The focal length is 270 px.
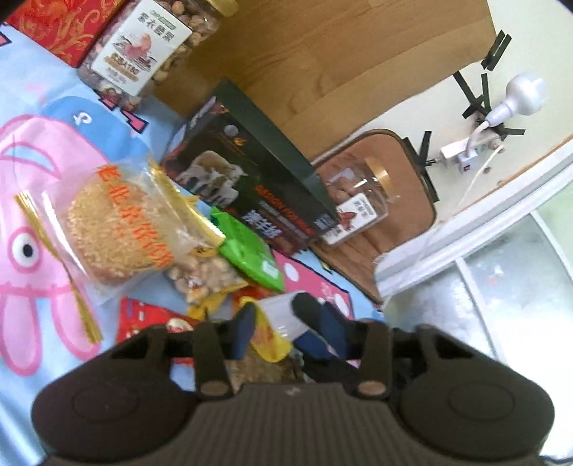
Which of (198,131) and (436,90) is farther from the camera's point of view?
(436,90)

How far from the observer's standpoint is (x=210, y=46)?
10.93 inches

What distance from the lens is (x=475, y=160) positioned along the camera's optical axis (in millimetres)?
409

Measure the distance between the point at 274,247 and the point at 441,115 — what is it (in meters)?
0.406

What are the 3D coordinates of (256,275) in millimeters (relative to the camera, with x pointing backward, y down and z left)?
(-205, 22, 28)

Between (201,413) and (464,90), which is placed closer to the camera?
(201,413)

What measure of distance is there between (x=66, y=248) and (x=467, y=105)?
60.7 centimetres

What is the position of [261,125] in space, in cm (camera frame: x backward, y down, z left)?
(-30.3, -14.8, 3.9)

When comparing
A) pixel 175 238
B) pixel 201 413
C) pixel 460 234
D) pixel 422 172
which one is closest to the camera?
pixel 201 413

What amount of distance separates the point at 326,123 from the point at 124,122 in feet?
1.028

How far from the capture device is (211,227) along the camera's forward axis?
6.62 inches

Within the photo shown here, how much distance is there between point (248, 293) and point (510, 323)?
62.1 centimetres

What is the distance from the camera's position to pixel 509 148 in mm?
480

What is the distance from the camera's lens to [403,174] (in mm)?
491

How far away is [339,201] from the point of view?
0.407 m

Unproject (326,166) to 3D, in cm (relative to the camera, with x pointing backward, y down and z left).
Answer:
(-46.1, -14.2, -6.0)

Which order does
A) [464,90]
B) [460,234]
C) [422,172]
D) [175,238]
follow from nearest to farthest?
[175,238] < [464,90] < [422,172] < [460,234]

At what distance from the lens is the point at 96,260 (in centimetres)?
10.5

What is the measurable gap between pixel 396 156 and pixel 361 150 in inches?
3.02

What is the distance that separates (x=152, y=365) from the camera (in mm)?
65

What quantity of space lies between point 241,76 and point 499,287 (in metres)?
0.709

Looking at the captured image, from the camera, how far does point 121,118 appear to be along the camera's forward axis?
0.631ft

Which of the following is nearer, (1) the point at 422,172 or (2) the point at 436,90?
(2) the point at 436,90
